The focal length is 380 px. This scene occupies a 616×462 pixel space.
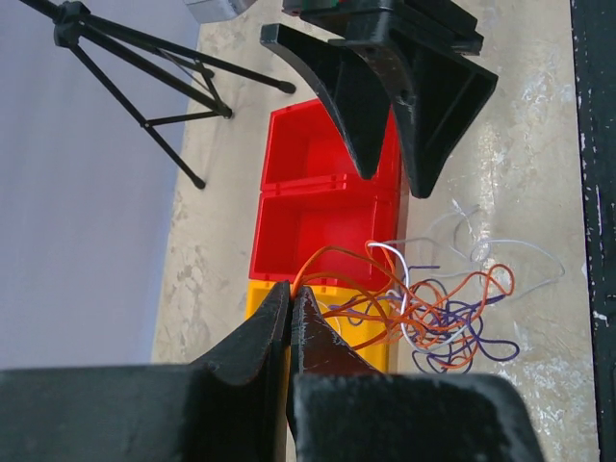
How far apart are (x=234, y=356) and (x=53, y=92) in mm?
786

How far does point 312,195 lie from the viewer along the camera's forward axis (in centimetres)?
47.4

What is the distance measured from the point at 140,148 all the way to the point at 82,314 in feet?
1.13

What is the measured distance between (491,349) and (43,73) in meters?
0.82

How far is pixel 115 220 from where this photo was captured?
2.407 ft

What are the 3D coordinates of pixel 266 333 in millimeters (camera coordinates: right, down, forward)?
(-12, 25, 93)

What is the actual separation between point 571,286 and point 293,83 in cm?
50.3

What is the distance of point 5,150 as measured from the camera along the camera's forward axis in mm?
606

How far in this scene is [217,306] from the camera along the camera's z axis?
643mm

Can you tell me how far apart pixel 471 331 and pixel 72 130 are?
737mm

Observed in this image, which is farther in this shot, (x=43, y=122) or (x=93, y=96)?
(x=93, y=96)

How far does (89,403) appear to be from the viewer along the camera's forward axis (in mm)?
33

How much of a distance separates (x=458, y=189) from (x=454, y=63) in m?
0.27

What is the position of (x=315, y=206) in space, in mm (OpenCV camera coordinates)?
(1, -38, 523)

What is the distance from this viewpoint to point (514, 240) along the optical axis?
38.7 cm

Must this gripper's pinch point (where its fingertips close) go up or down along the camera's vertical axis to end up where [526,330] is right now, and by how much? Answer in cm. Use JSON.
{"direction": "down", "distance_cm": 7.1}

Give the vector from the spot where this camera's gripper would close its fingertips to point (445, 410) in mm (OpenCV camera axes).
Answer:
(19, -9, -116)

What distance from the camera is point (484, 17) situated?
45.4 centimetres

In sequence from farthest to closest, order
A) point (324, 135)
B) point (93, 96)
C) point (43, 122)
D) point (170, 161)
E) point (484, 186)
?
1. point (170, 161)
2. point (93, 96)
3. point (43, 122)
4. point (324, 135)
5. point (484, 186)

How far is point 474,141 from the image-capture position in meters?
0.43

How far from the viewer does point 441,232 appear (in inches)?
17.15

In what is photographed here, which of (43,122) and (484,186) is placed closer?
(484,186)

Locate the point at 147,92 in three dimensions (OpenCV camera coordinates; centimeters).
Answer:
(-35.7, -30.3, 79.9)

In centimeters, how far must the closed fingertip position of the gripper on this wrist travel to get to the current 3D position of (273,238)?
37.6

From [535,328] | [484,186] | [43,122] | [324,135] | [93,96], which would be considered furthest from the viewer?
[93,96]

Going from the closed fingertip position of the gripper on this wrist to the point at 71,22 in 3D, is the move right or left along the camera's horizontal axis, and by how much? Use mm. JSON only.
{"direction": "left", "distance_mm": 301}

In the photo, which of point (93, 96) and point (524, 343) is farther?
point (93, 96)
